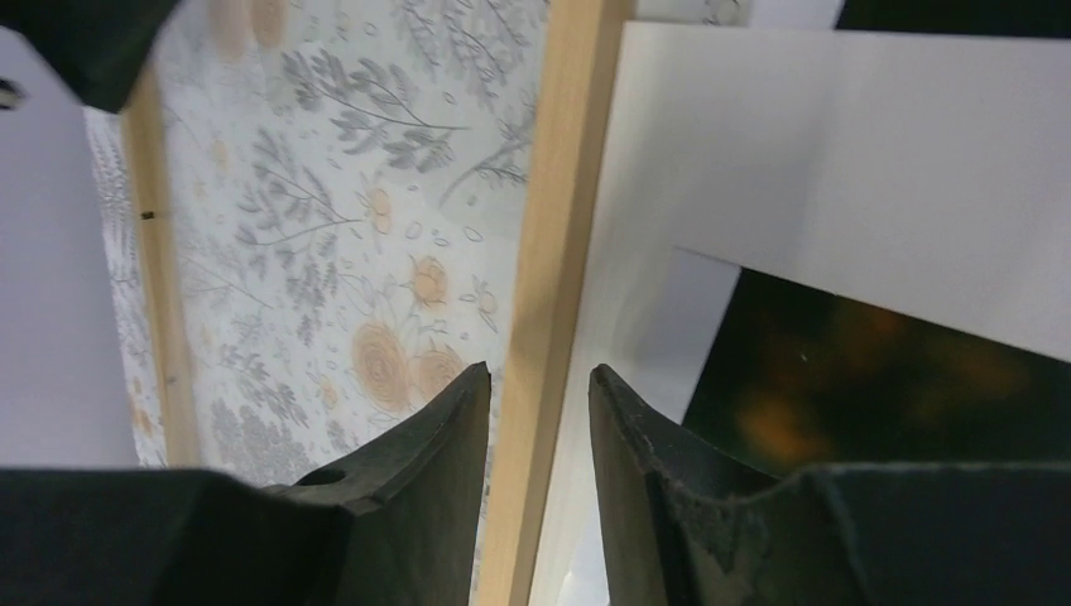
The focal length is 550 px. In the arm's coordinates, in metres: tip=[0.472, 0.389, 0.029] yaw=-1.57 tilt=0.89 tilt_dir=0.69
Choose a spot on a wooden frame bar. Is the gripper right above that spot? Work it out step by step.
Wooden frame bar: pixel (585, 25)
Where the gripper would land: (573, 360)
Offset right in the image: about 0.008 m
Offset up in the image: about 0.088 m
Image right, in the arm's axes = (cos(yaw), sin(yaw)) = (cos(-1.57), sin(-1.57)) = (0.001, -1.000)
Image up, in the arm's axes = (-sin(yaw), cos(yaw)) = (1.000, 0.001)
Move = offset right * image right + offset up * image up = 0.008 * (0.001, -1.000) + 0.088 * (1.000, 0.001) = (0.088, -0.008) m
Target = tip + move = (0.472, 0.389) + (0.088, -0.008) = (0.560, 0.381) m
Length of the move = sqrt(0.088^2 + (-0.008)^2) = 0.088 m
Lined up (within 0.02 m)? 0.088 >= 0.02, so no
